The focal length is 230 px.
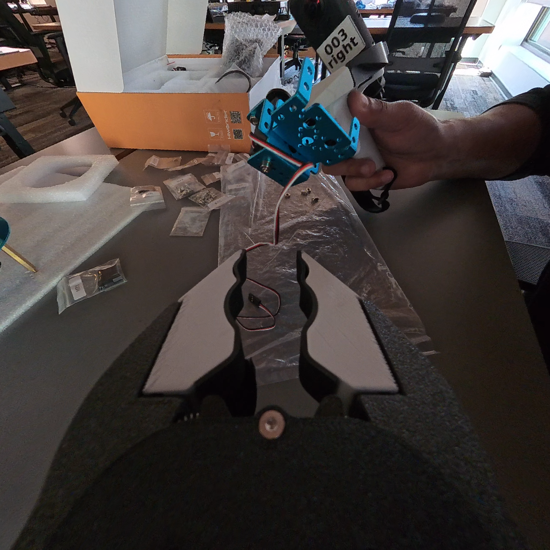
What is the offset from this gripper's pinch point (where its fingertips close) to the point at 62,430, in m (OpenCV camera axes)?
(-0.144, 0.120, 0.004)

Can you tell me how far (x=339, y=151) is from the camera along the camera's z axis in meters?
0.155

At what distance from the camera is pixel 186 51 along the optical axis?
22.43 inches

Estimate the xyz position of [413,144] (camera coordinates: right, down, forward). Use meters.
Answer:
(0.142, -0.134, 0.238)

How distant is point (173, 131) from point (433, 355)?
1.583ft

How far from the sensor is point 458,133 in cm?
26.4

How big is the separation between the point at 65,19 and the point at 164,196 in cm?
25.9

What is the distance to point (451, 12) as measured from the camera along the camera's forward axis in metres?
1.423

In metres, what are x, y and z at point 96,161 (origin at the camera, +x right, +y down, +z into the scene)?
(-0.278, -0.178, 0.360)

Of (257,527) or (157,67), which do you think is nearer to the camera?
(257,527)

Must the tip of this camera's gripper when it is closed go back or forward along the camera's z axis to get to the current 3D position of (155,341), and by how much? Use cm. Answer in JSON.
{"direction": "back", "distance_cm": 7.7}

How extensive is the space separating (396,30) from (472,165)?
1.998 metres

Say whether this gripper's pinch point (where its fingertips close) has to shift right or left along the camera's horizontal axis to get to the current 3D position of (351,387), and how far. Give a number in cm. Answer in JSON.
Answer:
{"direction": "right", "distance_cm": 2.1}

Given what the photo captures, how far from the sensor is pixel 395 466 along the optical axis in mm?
45

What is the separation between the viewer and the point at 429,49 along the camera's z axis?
63.54 inches

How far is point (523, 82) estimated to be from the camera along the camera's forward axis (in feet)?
9.037

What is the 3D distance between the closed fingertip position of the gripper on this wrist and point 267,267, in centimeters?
9.1

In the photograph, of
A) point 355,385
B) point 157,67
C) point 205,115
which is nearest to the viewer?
point 355,385

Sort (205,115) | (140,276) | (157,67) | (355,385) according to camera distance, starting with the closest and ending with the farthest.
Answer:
(355,385)
(140,276)
(205,115)
(157,67)

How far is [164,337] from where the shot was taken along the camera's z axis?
77 millimetres

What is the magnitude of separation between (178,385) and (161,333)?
22 mm

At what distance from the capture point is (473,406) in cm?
16.1

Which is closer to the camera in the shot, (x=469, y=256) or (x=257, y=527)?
(x=257, y=527)

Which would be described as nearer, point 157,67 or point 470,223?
point 470,223

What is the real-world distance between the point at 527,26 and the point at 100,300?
5.818 m

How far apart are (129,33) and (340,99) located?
1.672ft

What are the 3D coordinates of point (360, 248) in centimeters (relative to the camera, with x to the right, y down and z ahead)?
(9.6, -3.0, 25.9)
